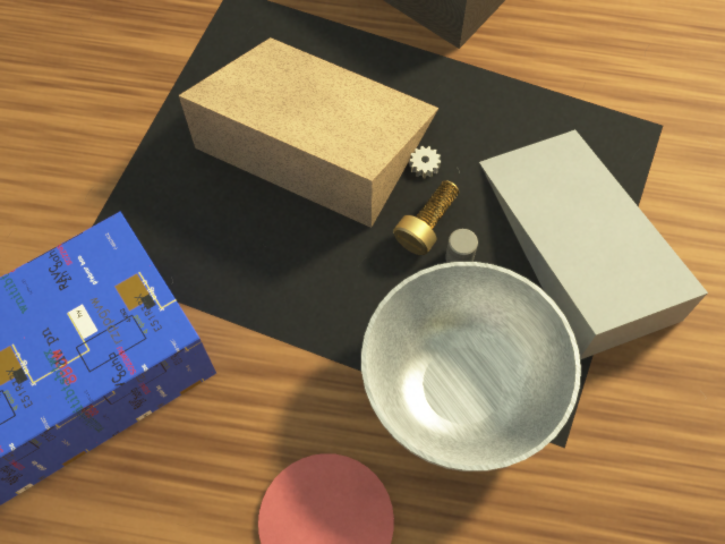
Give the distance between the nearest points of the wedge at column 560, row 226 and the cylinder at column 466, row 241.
3.7 cm
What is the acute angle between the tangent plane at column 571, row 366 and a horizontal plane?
77 deg
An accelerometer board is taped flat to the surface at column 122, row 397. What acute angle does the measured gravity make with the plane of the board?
0 deg
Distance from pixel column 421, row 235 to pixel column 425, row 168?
7.1 cm
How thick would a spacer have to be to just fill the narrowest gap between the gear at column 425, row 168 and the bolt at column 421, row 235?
1.6 cm
